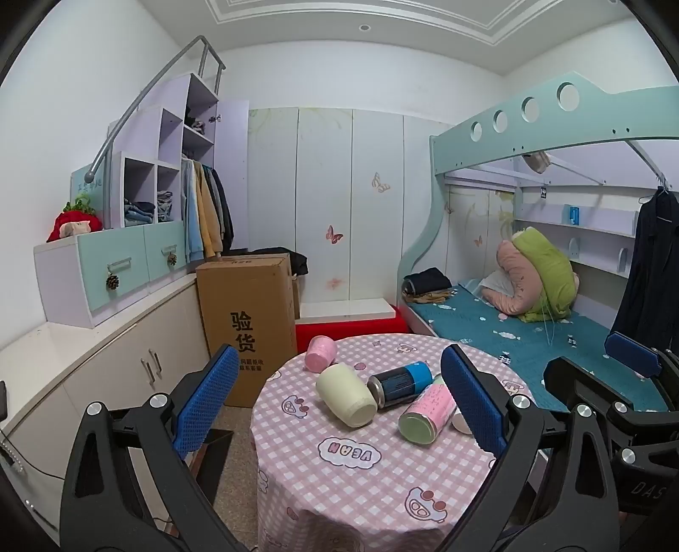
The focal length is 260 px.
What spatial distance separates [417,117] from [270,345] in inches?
76.26

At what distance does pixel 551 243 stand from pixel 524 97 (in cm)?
107.3

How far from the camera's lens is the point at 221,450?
38.17 inches

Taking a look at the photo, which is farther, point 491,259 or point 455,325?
point 491,259

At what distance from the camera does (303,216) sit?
1.82m

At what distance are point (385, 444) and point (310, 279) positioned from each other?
5.323 feet

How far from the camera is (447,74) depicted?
1681 millimetres

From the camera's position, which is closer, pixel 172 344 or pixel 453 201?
pixel 172 344

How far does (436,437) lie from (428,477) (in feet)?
0.22

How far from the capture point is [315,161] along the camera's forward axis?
174.7 centimetres

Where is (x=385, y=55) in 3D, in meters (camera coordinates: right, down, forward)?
(0.381, -1.835, 1.605)

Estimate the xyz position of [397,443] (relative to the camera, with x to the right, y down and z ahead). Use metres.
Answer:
(0.090, 0.271, 0.344)

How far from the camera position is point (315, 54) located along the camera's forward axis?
61.00 inches

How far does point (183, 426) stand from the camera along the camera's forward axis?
60 mm

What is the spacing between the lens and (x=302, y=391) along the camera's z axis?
1.609 feet

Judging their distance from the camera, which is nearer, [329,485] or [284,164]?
[329,485]

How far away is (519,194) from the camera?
1.90 metres
